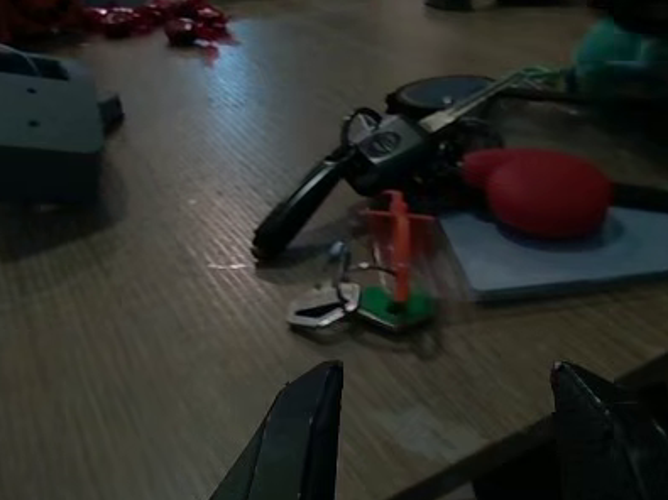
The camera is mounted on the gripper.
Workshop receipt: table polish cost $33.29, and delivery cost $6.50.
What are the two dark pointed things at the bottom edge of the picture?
The gripper's fingers
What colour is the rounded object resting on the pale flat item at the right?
Red
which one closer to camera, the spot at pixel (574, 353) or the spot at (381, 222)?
spot at pixel (574, 353)
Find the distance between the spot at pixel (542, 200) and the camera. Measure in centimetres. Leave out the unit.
24.3
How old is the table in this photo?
Can't tell from the photo
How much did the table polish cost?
The table polish cost $33.29.
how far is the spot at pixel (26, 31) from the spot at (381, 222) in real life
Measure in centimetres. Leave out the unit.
40.1
